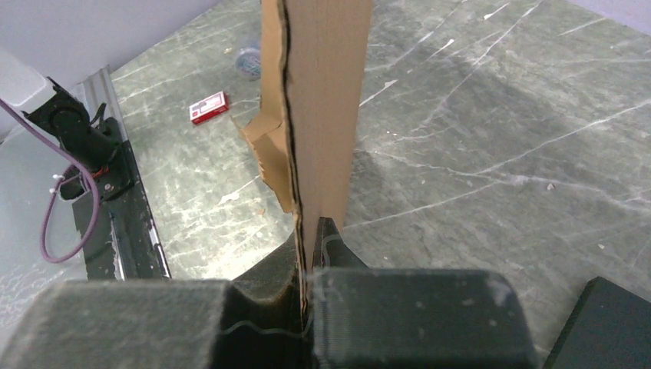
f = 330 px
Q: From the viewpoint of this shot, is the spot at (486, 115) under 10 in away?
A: No.
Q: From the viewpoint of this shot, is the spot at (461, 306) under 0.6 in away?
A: No.
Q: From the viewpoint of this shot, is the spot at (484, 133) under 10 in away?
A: No.
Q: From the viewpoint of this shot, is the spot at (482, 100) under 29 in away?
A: Yes.
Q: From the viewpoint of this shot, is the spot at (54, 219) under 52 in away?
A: Yes.
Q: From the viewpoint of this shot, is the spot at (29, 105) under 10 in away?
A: No.
